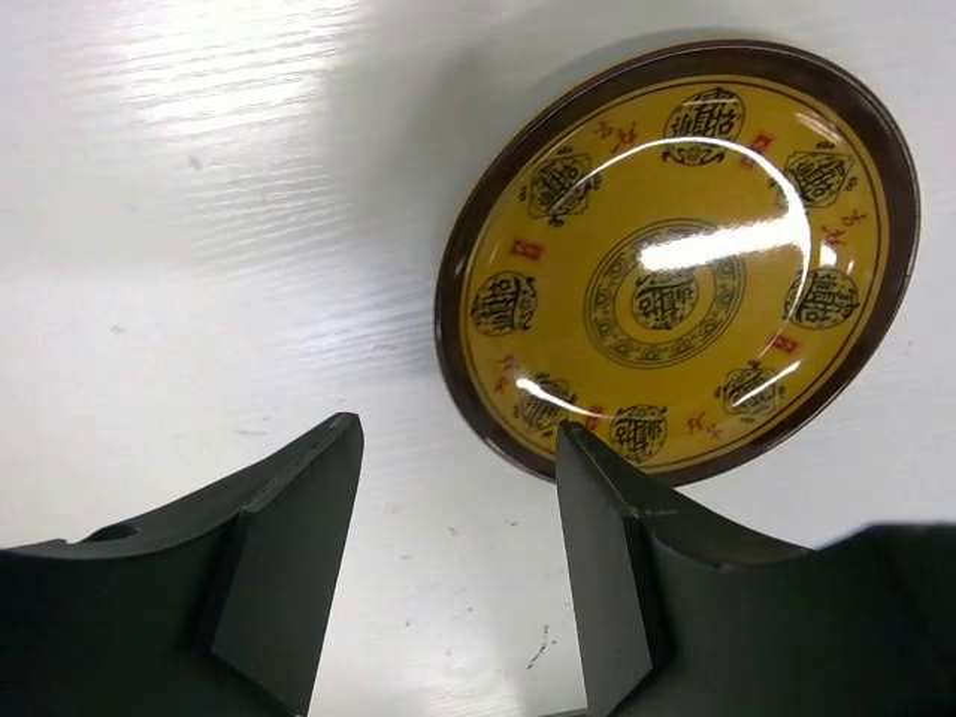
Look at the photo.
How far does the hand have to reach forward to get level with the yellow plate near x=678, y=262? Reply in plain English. Depth-wise, along the approach, the yellow plate lies in front of the fingers by 6.2 centimetres.
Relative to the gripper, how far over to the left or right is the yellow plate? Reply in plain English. Compared with the fingertips, the yellow plate sits off to the side by 6.9 centimetres right.
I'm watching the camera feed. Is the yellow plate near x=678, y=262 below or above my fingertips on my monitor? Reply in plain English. The yellow plate near x=678, y=262 appears above the fingertips in the picture.
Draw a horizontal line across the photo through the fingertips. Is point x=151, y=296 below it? No.
